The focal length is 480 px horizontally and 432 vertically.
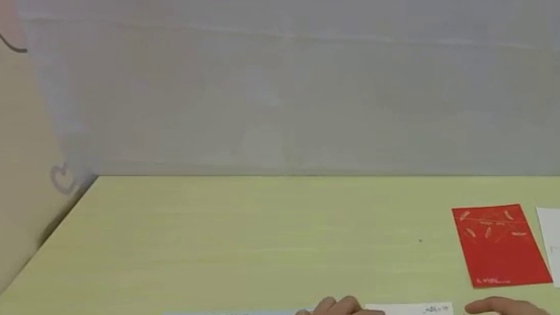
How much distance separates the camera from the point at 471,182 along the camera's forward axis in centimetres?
64.0

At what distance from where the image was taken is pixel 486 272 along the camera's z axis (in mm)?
517

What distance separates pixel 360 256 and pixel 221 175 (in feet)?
0.80

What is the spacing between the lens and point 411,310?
19.63 inches

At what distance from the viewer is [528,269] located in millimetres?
508

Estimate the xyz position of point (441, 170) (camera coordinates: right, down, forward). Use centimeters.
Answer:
(22.1, 2.1, 64.5)

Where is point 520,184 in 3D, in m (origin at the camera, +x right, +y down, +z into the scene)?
(0.330, 0.042, 0.620)

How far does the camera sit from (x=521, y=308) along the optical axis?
1.328 ft

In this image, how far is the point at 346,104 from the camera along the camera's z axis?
62.2cm

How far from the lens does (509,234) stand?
1.827 ft

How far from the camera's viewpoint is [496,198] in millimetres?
608

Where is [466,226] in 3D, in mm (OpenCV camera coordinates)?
(232, 98, 579)

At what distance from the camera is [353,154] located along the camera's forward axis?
2.148 ft
